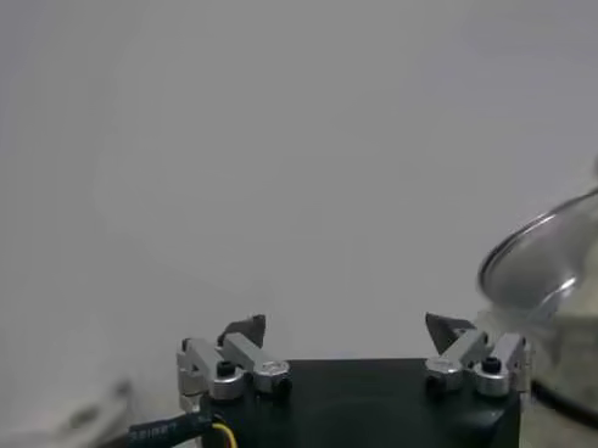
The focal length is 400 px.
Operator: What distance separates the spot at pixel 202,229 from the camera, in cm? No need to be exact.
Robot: About 60 centimeters.
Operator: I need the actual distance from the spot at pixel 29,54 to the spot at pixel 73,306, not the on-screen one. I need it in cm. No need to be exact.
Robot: About 36 centimeters.
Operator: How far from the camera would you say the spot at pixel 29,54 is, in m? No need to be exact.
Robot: About 0.58 meters.
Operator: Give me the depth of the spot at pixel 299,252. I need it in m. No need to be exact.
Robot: About 0.60 meters.
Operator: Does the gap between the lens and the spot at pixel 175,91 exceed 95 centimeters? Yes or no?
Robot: No.
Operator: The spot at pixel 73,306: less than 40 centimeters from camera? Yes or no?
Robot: No.
